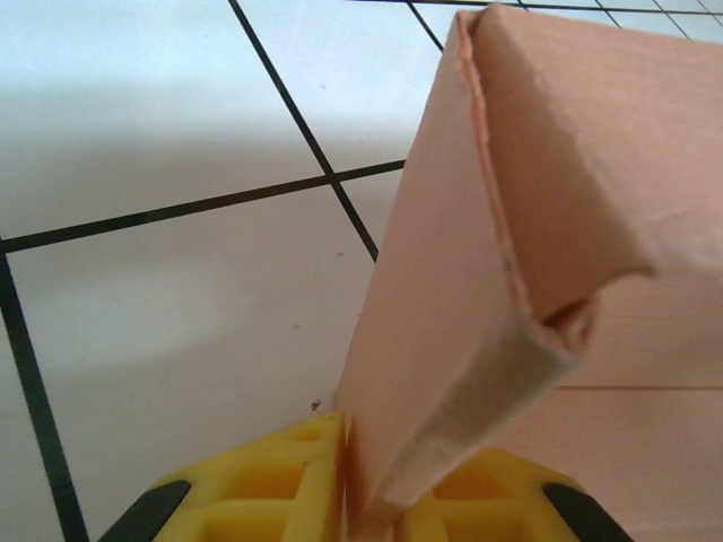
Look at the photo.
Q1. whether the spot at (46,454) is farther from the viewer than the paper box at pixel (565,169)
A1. yes

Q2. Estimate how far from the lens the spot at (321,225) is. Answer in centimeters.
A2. 14.9

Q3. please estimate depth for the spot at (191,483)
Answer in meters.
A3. 0.065

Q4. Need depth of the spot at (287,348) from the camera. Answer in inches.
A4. 4.9

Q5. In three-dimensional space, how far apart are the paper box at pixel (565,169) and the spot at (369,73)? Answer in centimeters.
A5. 17.6

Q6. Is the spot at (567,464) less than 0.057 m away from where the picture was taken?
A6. no

